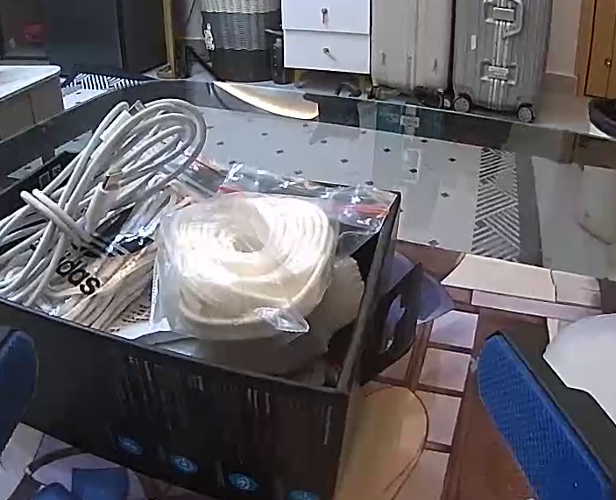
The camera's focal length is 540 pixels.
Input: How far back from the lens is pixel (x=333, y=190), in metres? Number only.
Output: 0.25
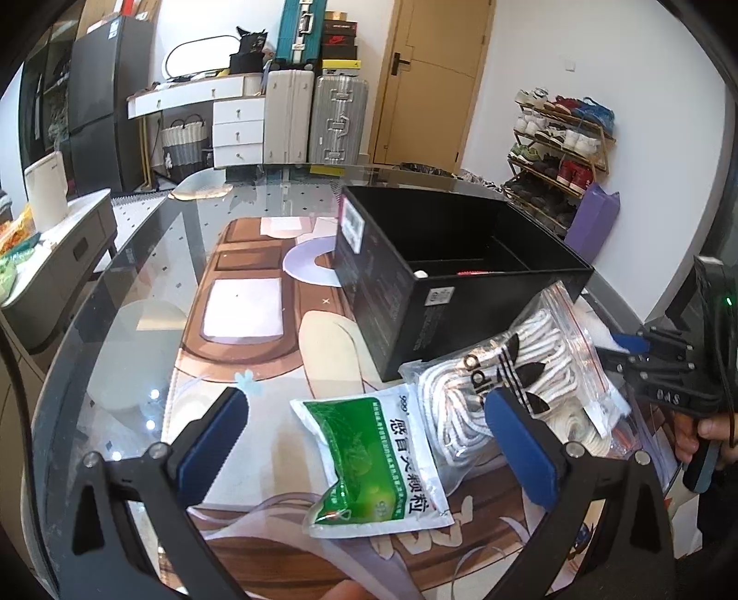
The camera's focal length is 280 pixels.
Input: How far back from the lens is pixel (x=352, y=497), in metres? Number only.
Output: 0.11
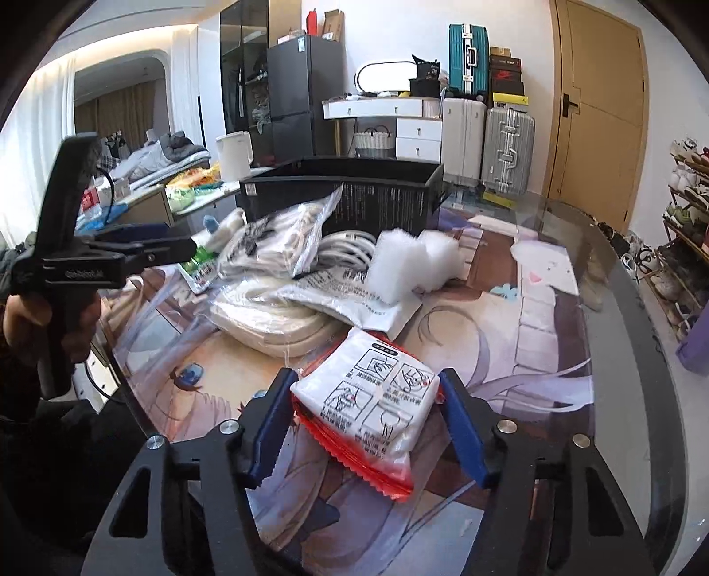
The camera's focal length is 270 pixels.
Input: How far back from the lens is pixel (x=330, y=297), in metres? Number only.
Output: 0.15
